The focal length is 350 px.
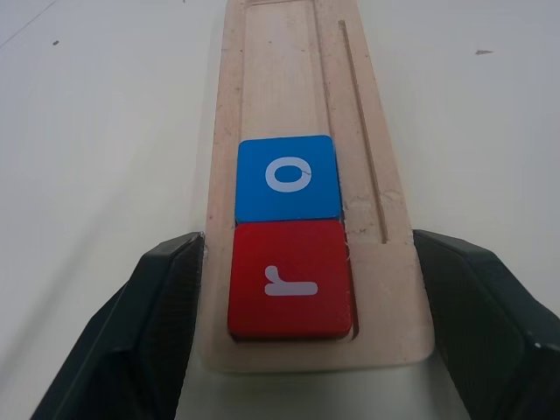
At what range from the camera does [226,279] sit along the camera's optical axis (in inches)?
3.65

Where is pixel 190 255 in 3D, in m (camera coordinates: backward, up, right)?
(-0.091, -0.012, -0.023)

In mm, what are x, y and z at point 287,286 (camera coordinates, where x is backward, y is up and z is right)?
(-84, -18, 2)

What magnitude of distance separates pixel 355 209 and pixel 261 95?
0.059 meters

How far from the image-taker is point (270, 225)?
3.69 inches

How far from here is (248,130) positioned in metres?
0.121

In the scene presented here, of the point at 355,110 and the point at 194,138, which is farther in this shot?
the point at 194,138

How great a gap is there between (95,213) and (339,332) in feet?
0.316

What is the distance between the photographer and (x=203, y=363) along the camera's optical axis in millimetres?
87

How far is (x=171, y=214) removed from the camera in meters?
0.125

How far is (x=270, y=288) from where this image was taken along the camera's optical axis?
0.083 metres

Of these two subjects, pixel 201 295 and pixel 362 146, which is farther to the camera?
pixel 362 146

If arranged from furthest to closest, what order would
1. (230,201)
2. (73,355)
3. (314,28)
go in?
(314,28), (230,201), (73,355)

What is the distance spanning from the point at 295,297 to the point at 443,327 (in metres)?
0.035

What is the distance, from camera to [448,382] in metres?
0.090

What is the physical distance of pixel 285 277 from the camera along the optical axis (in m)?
0.085

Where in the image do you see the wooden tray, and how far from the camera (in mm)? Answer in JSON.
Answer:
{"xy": [307, 87], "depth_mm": 129}

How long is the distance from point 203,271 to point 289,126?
0.190 feet
